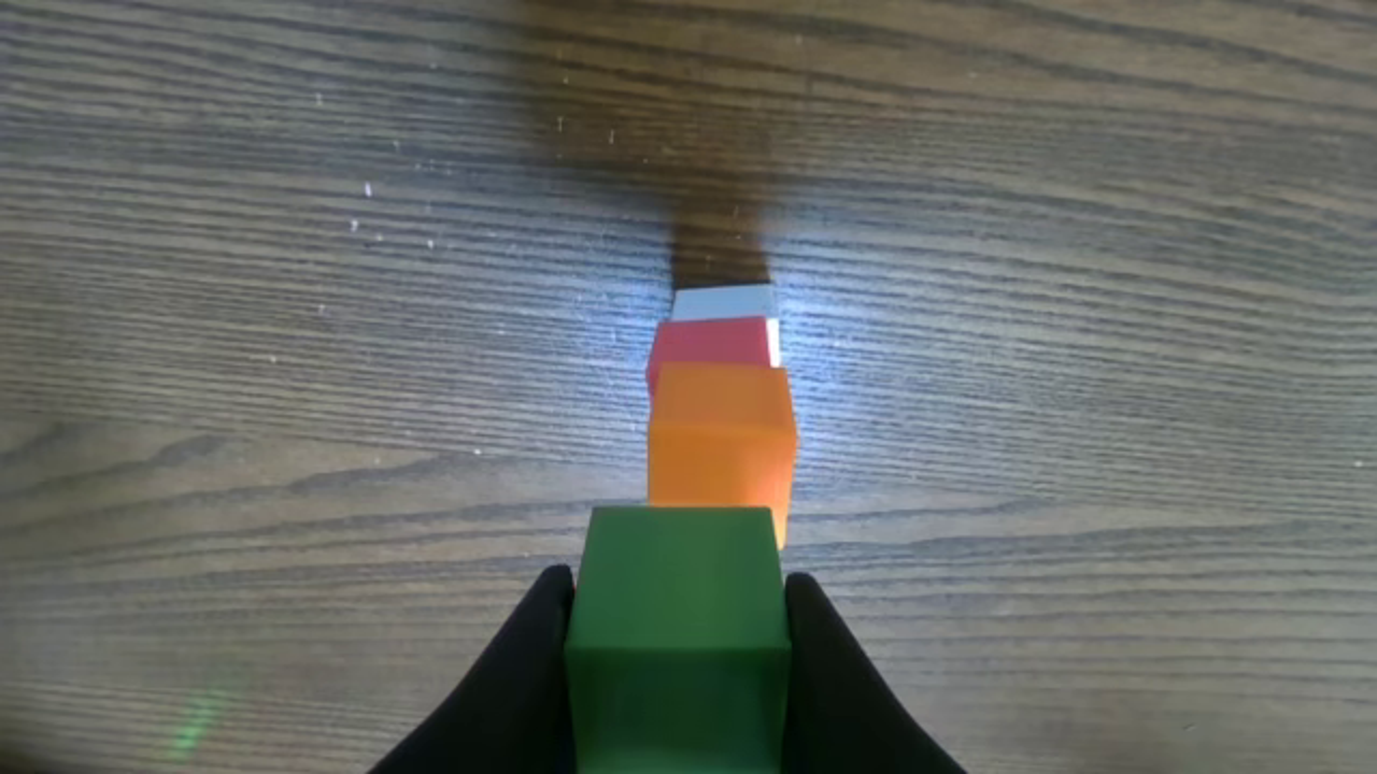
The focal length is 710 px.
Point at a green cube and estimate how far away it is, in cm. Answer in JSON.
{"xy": [676, 646], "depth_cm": 7.7}
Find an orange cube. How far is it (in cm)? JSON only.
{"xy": [724, 433], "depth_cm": 12.2}
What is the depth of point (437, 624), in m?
0.25
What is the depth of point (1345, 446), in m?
0.20
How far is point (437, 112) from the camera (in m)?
0.17
